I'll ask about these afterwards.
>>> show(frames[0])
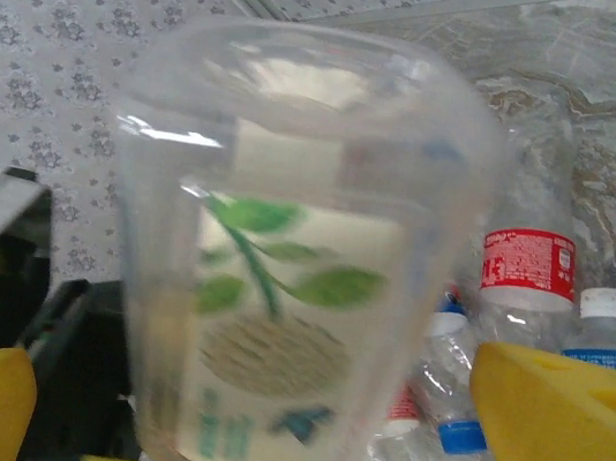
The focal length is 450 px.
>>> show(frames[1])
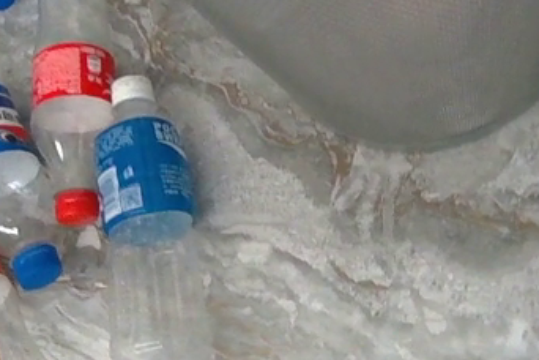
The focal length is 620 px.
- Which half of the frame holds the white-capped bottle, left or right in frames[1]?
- Left.
